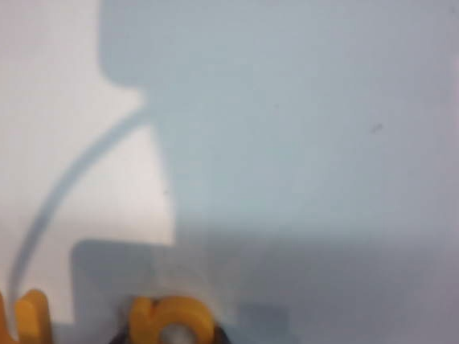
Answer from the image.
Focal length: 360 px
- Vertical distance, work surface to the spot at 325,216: 0.000 meters
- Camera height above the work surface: 0.088 meters
